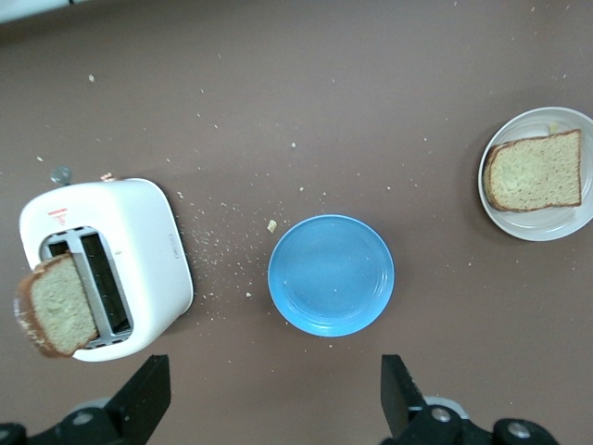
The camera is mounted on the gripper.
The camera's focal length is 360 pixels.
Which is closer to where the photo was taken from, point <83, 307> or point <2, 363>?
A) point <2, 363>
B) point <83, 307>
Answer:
B
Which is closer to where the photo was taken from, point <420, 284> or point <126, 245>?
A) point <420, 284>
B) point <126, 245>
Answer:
B
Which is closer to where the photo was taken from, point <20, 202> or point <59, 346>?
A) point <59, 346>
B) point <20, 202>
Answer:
A
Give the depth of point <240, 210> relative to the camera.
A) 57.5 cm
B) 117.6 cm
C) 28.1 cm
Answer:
A
